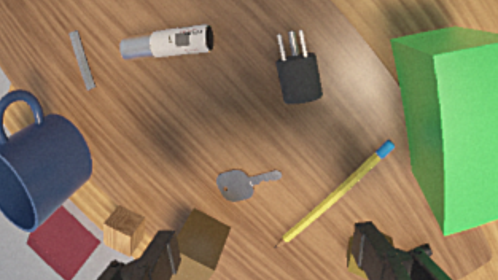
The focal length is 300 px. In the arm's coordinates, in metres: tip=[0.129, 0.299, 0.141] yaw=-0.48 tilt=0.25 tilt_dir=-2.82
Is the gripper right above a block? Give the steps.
Block: at (196, 260)
Where the gripper would land: (279, 182)
Gap right in the picture ≈ -0.057 m
Gap up in the picture ≈ -0.042 m
Picture right, in the arm's axes = (cos(yaw), sin(yaw)) = (cos(-0.48), sin(-0.48)) = (0.887, -0.462)
Picture up, in the arm's axes = (-sin(yaw), cos(yaw)) = (0.462, 0.887)
Move = gap right × picture right + gap up × picture up = -0.057 × (0.887, -0.462) + (-0.042) × (0.462, 0.887) = (-0.070, -0.011) m
Goal = tip + move = (0.129, 0.299) + (-0.070, -0.011) = (0.059, 0.288) m
Length of the move = √((-0.070)² + (-0.011)²) = 0.071 m
Lined up (within 0.02 m)? 0.071 ≥ 0.02, so no
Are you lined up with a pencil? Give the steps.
Pencil: at (338, 191)
Where the gripper would land: (279, 182)
Gap right in the picture ≈ 0.045 m
Gap up in the picture ≈ -0.002 m
Picture right, in the arm's axes = (cos(yaw), sin(yaw)) = (cos(-0.48), sin(-0.48)) = (0.887, -0.462)
Picture up, in the arm's axes = (-sin(yaw), cos(yaw)) = (0.462, 0.887)
Move = gap right × picture right + gap up × picture up = 0.045 × (0.887, -0.462) + (-0.002) × (0.462, 0.887) = (0.039, -0.023) m
Goal = tip + move = (0.129, 0.299) + (0.039, -0.023) = (0.168, 0.276) m
Length of the move = √(0.039² + (-0.023)²) = 0.045 m
Lined up (within 0.02 m)? 0.045 ≥ 0.02, so no
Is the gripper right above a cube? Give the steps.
Cube: at (123, 231)
Where the gripper would land: (279, 182)
Gap right in the picture ≈ -0.140 m
Gap up in the picture ≈ -0.048 m
Picture right, in the arm's axes = (cos(yaw), sin(yaw)) = (cos(-0.48), sin(-0.48)) = (0.887, -0.462)
Picture up, in the arm's axes = (-sin(yaw), cos(yaw)) = (0.462, 0.887)
Move = gap right × picture right + gap up × picture up = -0.140 × (0.887, -0.462) + (-0.048) × (0.462, 0.887) = (-0.146, 0.022) m
Goal = tip + move = (0.129, 0.299) + (-0.146, 0.022) = (-0.017, 0.321) m
Length of the move = √((-0.146)² + 0.022²) = 0.148 m
Lined up (within 0.02 m)? 0.148 ≥ 0.02, so no
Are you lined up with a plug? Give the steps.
Plug: at (298, 73)
Where the gripper would land: (279, 182)
Gap right in the picture ≈ 0.015 m
Gap up in the picture ≈ 0.089 m
Picture right, in the arm's axes = (cos(yaw), sin(yaw)) = (cos(-0.48), sin(-0.48)) = (0.887, -0.462)
Picture up, in the arm's axes = (-sin(yaw), cos(yaw)) = (0.462, 0.887)
Move = gap right × picture right + gap up × picture up = 0.015 × (0.887, -0.462) + 0.089 × (0.462, 0.887) = (0.054, 0.072) m
Goal = tip + move = (0.129, 0.299) + (0.054, 0.072) = (0.183, 0.371) m
Length of the move = √(0.054² + 0.072²) = 0.090 m
Lined up (within 0.02 m)? 0.090 ≥ 0.02, so no
